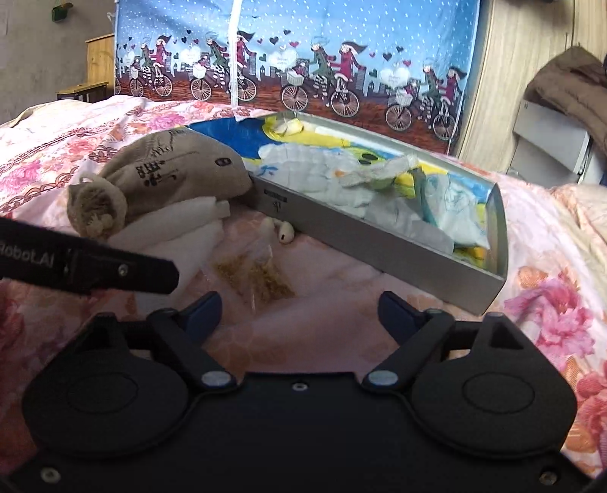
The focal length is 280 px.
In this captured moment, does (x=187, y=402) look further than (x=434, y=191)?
No

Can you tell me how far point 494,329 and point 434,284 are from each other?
0.381ft

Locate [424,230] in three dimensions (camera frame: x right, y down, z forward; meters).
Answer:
(0.101, -0.013, 0.220)

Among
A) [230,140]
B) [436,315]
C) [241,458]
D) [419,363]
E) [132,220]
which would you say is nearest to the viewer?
[241,458]

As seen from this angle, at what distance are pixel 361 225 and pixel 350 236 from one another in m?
0.01

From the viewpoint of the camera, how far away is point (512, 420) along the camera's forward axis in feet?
0.13

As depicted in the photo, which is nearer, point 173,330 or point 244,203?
point 173,330

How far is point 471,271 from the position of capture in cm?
17.5

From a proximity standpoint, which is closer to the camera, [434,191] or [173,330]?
[173,330]

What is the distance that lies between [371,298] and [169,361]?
150mm

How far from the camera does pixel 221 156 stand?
21.9cm

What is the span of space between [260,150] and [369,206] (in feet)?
0.52

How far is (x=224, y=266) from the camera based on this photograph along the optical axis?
0.667ft

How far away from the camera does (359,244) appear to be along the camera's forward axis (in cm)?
21.5

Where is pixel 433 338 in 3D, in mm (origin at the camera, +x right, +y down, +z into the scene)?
(44, 31, 84)

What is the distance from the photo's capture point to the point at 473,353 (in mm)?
67

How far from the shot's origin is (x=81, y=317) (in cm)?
14.2

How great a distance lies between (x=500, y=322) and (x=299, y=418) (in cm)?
8.6

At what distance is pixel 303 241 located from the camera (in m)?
0.23

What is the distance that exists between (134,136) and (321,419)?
50.5cm

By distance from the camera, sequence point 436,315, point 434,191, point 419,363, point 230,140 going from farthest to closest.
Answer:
point 230,140 > point 434,191 > point 436,315 > point 419,363

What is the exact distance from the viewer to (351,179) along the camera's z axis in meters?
0.27

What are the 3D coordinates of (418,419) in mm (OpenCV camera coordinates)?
(24, 36, 47)
